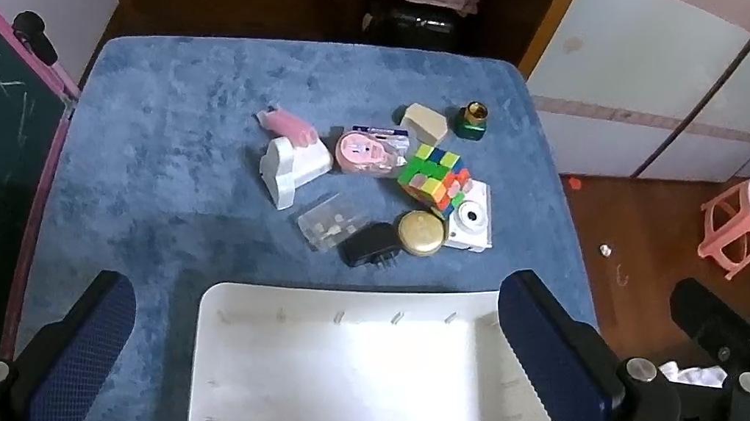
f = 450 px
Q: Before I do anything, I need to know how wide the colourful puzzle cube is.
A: 76 millimeters.
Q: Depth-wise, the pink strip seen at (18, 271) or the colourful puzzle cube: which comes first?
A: The colourful puzzle cube.
